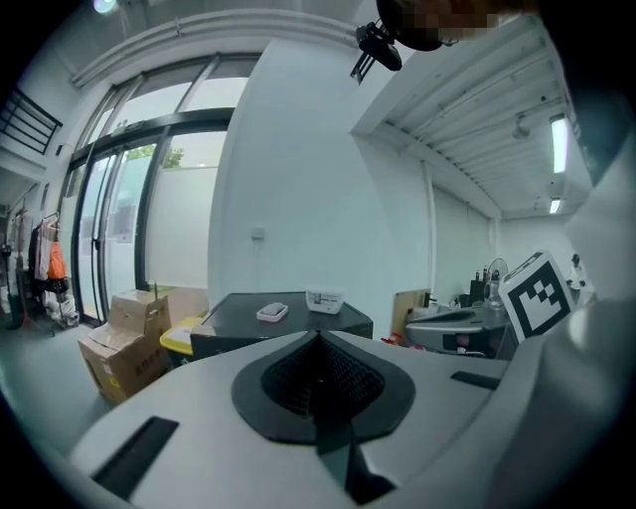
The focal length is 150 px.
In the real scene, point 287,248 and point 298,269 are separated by 197 millimetres, point to point.
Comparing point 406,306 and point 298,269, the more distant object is point 406,306.
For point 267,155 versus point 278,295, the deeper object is point 267,155.
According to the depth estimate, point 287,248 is 1175 millimetres from the camera.
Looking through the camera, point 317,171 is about 1246 millimetres away.
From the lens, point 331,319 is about 512 millimetres away.
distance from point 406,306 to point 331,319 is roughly 1417 millimetres
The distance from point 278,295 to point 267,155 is 1160 millimetres.
